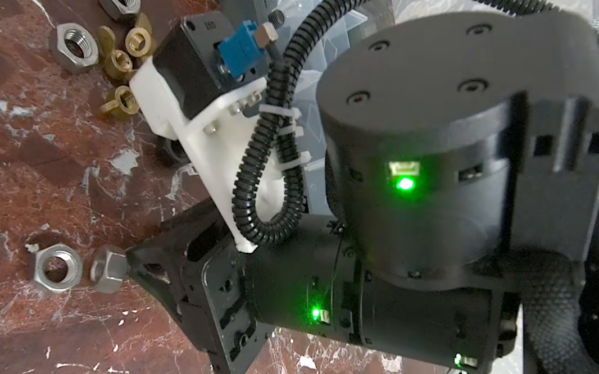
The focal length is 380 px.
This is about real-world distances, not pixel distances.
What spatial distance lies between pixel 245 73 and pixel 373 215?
3.85 inches

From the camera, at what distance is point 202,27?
0.170m

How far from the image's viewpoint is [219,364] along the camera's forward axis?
0.174 m

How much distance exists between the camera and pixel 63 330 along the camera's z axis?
199mm

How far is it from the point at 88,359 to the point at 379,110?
21.0 centimetres

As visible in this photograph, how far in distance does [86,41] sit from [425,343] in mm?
249

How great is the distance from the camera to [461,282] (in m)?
0.118

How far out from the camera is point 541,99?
8.8cm

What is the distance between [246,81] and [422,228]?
0.107m

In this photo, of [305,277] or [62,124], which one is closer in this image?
[305,277]

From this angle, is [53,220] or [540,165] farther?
[53,220]

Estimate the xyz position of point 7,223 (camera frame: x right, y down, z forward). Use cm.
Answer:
(-15.5, 1.9, 19.1)

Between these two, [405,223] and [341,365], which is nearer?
[405,223]

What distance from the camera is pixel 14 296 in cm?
18.5

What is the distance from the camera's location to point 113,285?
21.2 cm

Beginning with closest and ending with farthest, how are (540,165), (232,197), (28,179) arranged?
(540,165) < (232,197) < (28,179)

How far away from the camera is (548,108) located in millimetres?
87

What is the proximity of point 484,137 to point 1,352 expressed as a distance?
22.8cm

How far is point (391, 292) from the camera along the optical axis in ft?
0.483

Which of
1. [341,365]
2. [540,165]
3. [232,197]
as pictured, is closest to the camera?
[540,165]

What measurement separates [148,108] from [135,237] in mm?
108

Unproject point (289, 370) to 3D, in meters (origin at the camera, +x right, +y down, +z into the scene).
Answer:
(-0.010, 0.162, 0.337)

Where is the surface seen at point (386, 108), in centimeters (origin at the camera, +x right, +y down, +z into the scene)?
(2.2, -1.8, 10.1)
